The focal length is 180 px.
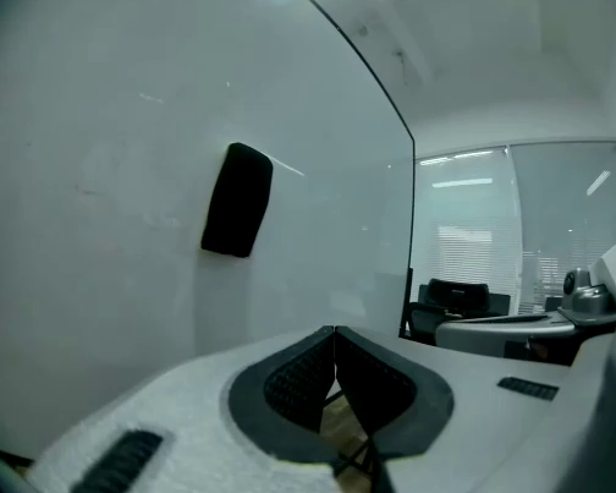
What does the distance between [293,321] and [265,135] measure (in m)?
0.256

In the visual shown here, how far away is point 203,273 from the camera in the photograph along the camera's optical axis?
0.178 metres

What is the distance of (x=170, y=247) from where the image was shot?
15.6 centimetres

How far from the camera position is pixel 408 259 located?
622mm

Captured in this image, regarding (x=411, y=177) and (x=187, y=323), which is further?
(x=411, y=177)

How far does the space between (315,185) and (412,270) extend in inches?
21.79

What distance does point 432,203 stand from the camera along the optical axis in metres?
1.441

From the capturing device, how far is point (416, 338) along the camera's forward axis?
901mm

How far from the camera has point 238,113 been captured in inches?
7.18

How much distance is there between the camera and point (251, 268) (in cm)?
21.5

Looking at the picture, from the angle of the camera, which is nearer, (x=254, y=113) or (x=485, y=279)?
(x=254, y=113)

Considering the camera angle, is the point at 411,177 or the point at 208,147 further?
the point at 411,177

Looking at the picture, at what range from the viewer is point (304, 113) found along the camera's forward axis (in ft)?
0.812

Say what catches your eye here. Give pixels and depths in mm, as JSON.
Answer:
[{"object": "eraser", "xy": [237, 200], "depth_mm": 183}]

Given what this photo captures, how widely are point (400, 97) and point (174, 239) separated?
278.3cm

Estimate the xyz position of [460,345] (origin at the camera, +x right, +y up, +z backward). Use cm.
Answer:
(11.5, -8.0, -10.6)

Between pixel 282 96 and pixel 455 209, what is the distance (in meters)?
1.670

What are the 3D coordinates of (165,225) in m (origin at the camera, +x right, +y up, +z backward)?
(-0.132, 0.018, -0.151)
